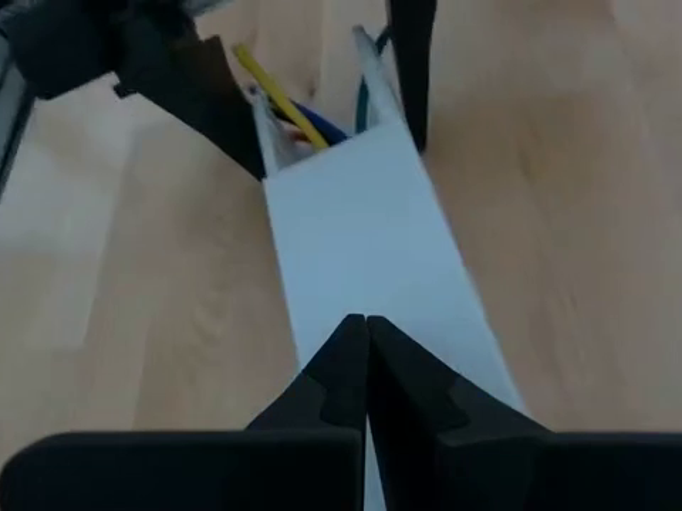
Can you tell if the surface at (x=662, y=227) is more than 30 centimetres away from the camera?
no

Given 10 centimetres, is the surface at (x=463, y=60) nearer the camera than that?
no

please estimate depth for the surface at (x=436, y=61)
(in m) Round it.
0.26 metres, roughly.

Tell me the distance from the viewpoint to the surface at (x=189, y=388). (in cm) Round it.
Depth: 22 centimetres.

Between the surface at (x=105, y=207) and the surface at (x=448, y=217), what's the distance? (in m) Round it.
They're about 0.24 metres apart.

